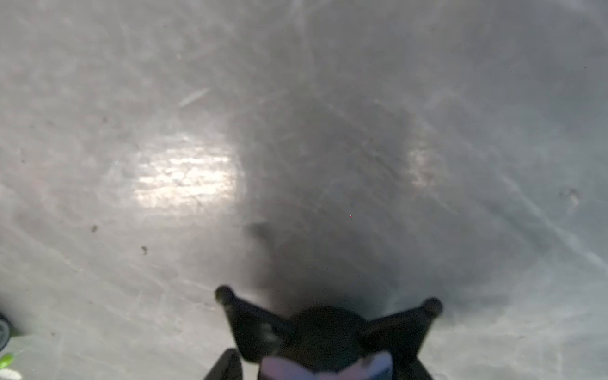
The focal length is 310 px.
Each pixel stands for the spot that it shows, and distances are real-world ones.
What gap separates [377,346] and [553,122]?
2.63 inches

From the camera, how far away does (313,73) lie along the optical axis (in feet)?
0.209

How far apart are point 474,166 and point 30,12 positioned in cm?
9.6

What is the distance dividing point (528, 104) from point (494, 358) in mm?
88

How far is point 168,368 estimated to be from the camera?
0.388 feet

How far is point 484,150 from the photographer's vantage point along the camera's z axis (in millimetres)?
70

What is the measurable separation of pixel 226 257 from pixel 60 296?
56 millimetres

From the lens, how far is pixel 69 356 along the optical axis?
11.7 cm

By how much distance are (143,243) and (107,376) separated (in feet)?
0.228

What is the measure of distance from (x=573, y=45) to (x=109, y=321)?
14.3cm

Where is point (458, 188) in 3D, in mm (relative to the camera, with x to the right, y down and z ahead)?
(38, 0, 75)

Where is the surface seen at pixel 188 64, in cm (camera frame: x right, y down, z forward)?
(-2.3, -2.4, 6.4)

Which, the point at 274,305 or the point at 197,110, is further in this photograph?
the point at 274,305

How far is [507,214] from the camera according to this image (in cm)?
7.8

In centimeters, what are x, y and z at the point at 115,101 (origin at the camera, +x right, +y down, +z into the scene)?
(-4.0, -1.8, 6.9)

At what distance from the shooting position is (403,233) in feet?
0.271

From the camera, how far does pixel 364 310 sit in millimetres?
98

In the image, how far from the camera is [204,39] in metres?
0.062

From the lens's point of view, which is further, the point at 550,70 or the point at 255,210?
the point at 255,210

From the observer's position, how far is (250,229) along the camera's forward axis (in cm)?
8.4

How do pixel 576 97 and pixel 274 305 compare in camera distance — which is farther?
pixel 274 305
